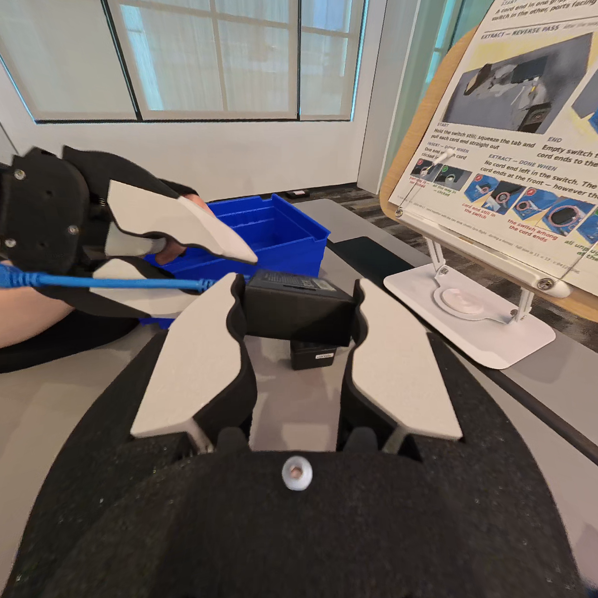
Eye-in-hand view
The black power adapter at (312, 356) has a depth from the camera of 0.306 m.
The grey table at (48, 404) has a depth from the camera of 0.279 m.
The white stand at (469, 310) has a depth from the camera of 0.402 m.
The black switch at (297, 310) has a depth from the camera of 0.117 m.
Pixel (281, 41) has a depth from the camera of 2.324 m.
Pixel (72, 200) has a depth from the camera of 0.145 m.
